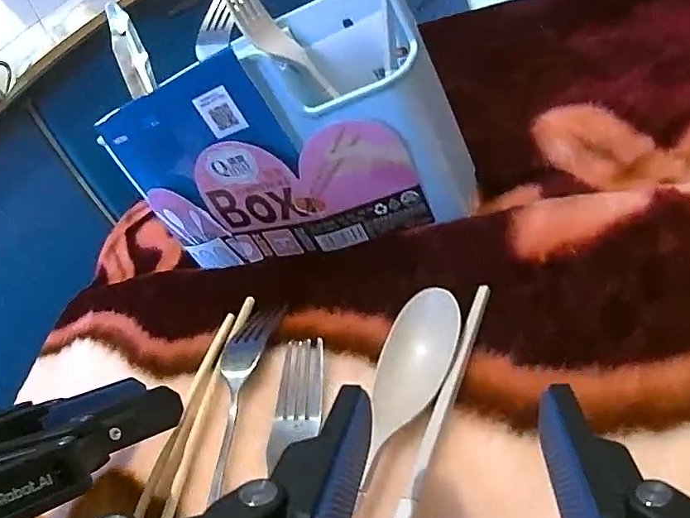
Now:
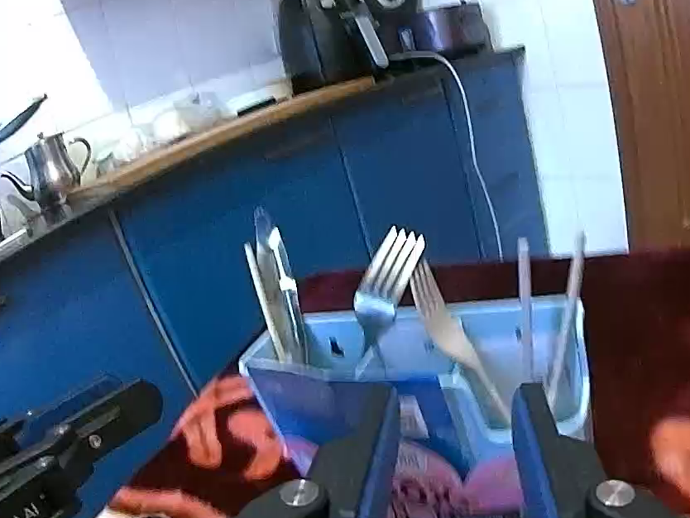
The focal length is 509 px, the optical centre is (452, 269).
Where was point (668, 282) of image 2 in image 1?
[561, 10]
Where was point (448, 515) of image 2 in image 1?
[303, 231]
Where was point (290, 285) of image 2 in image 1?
[143, 58]
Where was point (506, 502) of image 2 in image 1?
[354, 199]
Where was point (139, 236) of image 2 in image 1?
[58, 117]
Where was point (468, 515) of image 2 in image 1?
[322, 224]
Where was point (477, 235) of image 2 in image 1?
hidden
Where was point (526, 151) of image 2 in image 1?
out of view
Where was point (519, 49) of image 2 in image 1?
out of view
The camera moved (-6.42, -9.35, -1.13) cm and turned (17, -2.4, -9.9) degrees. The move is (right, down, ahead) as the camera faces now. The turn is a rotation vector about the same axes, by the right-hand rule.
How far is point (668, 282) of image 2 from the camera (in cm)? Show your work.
In image 1: (561, 10)
Lens distortion: too large to triangulate
Depth by eye ≈ 44.7 cm
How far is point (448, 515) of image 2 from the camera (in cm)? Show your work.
In image 1: (303, 231)
Lens distortion: too large to triangulate
Depth by eye ≈ 25.9 cm
